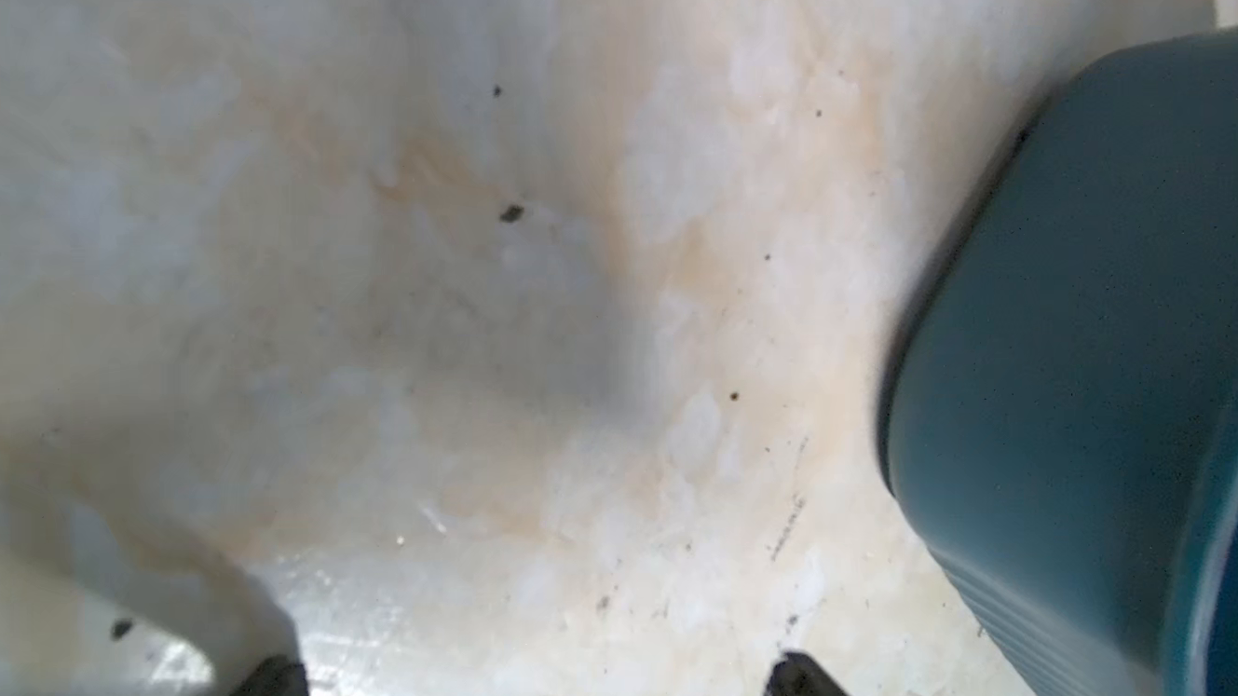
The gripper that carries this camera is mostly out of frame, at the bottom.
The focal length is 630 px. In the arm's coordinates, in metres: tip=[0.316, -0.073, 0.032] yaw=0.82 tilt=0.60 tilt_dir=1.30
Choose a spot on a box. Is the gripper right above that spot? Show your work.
Box: at (1183, 348)
Where the gripper would land: (487, 603)
Offset right in the image: about 0.113 m
Offset up in the image: about 0.043 m
Image right, in the arm's axes = (cos(yaw), sin(yaw)) = (cos(0.82), sin(0.82)) = (0.682, 0.731)
Image up, in the arm's axes = (-sin(yaw), cos(yaw)) = (-0.731, 0.682)
Move = offset right * image right + offset up * image up = 0.113 * (0.682, 0.731) + 0.043 * (-0.731, 0.682) = (0.046, 0.112) m
Goal = tip + move = (0.316, -0.073) + (0.046, 0.112) = (0.362, 0.039) m
Length of the move = sqrt(0.046^2 + 0.112^2) = 0.121 m
Lined up (within 0.02 m)? 0.121 >= 0.02, so no
